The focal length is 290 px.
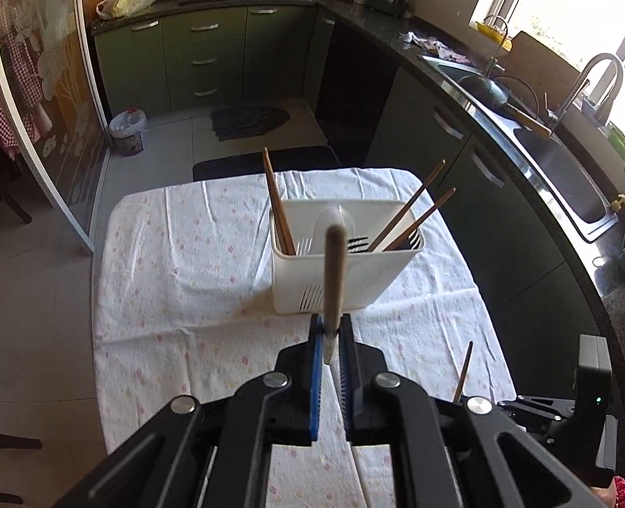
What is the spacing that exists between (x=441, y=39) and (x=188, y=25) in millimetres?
1340

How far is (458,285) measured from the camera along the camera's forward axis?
44.0 centimetres

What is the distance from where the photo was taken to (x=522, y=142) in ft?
2.245

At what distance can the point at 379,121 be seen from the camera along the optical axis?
3.471 feet

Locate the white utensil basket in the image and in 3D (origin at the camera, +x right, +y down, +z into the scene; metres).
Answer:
(294, 281), at (-0.018, 0.028, 0.290)

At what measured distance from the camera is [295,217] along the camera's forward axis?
0.934 ft

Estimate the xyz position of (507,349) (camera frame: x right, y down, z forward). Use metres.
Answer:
(0.545, 0.272, 0.661)

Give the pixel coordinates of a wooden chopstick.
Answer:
[334,281]

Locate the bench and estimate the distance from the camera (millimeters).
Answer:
(179, 301), 366 millimeters

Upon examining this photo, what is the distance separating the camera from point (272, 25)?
1.280 m

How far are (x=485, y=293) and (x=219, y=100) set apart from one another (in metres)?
1.810

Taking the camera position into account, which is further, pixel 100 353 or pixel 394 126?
pixel 394 126

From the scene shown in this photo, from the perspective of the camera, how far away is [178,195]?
45.7 centimetres

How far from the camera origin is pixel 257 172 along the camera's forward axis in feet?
4.888

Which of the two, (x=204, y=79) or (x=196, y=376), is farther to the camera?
(x=204, y=79)

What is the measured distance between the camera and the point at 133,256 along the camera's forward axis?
38.8cm

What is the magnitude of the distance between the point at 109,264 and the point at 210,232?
0.174m

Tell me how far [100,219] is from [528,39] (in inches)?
85.64

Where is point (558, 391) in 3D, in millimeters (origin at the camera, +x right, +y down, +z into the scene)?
(620, 357, 485)

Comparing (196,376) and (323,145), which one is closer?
(196,376)
